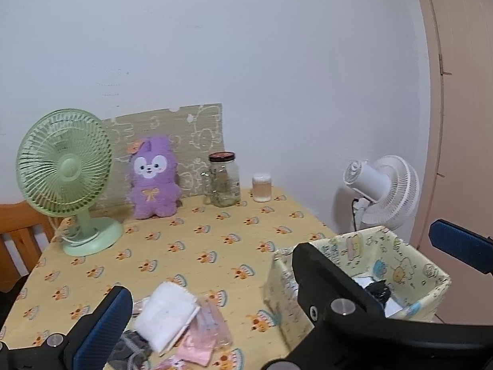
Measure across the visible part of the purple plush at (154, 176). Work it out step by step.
Actual size ≈ 12.3 cm
Opposite edges: (131, 179), (176, 175)
Size in the image = √((176 − 131)² + (179 − 175)²) = 45 px
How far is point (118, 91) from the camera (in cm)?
58.1
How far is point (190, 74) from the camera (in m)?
0.62
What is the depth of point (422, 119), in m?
0.88
